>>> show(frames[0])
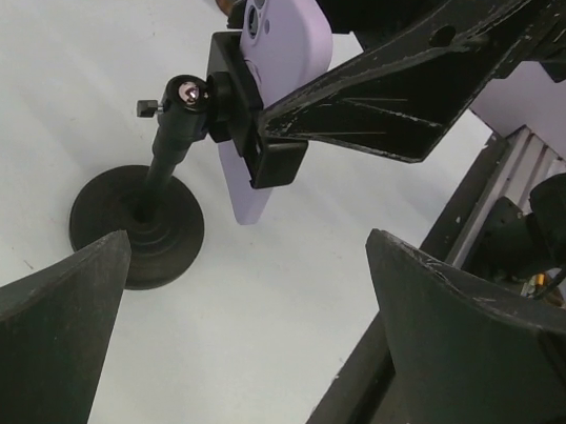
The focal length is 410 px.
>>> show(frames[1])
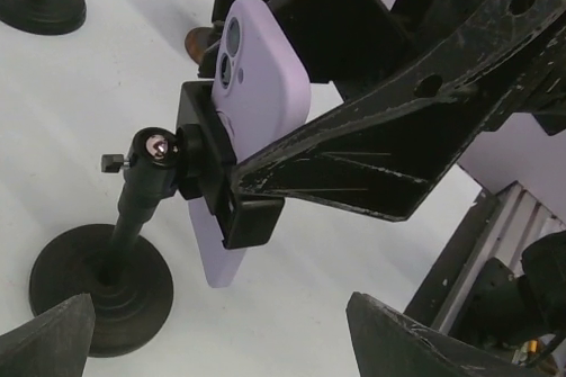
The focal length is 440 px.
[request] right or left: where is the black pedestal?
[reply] left
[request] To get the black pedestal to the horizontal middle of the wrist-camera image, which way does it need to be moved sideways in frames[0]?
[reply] right
